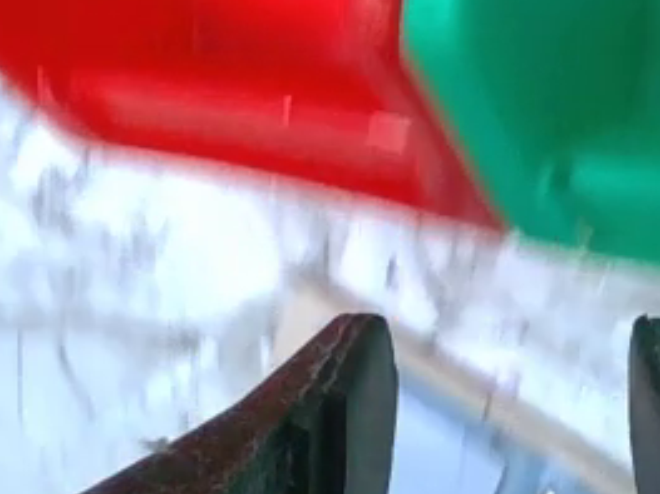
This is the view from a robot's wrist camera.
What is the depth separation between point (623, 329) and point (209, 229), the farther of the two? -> 0.066 meters
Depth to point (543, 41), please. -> 0.176 meters
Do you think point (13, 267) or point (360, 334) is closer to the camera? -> point (360, 334)
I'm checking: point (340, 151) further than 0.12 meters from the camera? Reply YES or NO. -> YES
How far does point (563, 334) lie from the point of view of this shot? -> 0.240 meters
